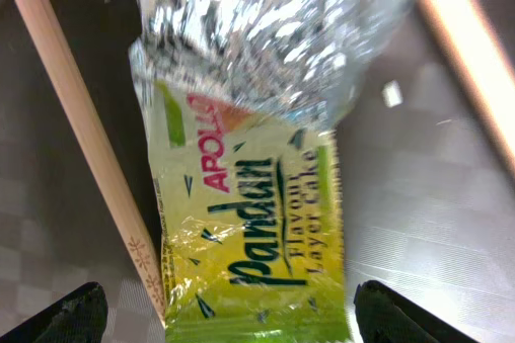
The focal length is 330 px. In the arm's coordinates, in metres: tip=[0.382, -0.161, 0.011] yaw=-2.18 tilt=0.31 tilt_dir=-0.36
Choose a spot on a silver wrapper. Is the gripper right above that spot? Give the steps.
Silver wrapper: pixel (274, 56)
Where the gripper would land: (229, 298)
Gap right in the picture ≈ 0.011 m
Gap up in the picture ≈ 0.067 m
Picture right, in the arm's axes = (cos(yaw), sin(yaw)) = (cos(-2.18), sin(-2.18)) = (-0.572, -0.820)
Picture up, in the arm's axes = (-sin(yaw), cos(yaw)) = (0.820, -0.572)
Move = gap right × picture right + gap up × picture up = 0.011 × (-0.572, -0.820) + 0.067 × (0.820, -0.572) = (0.049, -0.047) m
New position = tip + move = (0.382, -0.161) + (0.049, -0.047) = (0.431, -0.208) m
Length of the move = √(0.049² + (-0.047)²) = 0.068 m
Lined up (within 0.02 m)? 0.068 ≥ 0.02, so no
